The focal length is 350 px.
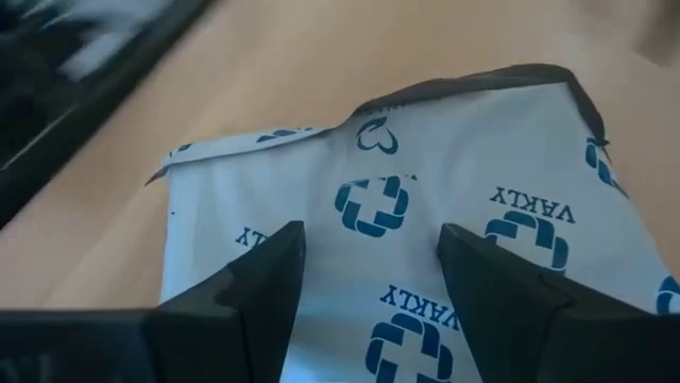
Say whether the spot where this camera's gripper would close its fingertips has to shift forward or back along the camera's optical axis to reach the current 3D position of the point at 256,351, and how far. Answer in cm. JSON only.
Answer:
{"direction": "back", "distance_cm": 4.5}

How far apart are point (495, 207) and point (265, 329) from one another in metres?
0.081

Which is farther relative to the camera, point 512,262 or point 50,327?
point 512,262

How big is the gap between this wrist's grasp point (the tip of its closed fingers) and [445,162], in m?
0.041

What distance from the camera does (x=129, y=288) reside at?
126mm

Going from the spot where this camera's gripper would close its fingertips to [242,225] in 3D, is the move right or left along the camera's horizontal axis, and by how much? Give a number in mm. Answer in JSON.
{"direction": "left", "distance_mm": 46}

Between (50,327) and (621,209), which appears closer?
(50,327)

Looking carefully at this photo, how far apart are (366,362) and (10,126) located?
0.182 m

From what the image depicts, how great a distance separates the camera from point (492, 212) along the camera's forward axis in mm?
111

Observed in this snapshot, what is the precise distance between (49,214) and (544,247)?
0.600ft

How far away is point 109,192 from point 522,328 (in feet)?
0.501

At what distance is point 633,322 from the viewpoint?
0.047 metres

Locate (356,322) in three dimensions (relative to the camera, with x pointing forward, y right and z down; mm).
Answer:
(107, 5, 41)

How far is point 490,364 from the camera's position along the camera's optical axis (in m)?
0.082

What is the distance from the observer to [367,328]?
106 mm

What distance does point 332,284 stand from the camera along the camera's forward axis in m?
0.111

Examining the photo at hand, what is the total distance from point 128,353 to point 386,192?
0.095m

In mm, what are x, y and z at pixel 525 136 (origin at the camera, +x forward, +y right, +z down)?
(120, 65, -19)

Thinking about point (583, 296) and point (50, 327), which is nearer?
point (50, 327)

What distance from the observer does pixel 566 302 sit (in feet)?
0.202

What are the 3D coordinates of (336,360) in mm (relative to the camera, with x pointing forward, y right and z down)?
(105, -1, 51)

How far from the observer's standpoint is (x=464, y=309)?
9.4 centimetres

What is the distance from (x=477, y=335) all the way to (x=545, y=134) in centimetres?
7.4

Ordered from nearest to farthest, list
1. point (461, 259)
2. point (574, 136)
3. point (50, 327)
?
point (50, 327) < point (461, 259) < point (574, 136)

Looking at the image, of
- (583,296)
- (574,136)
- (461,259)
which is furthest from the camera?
(574,136)

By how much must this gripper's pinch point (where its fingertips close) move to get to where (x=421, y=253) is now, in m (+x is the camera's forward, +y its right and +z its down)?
(0.002, 0.016, 0.002)

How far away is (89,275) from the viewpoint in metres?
0.128
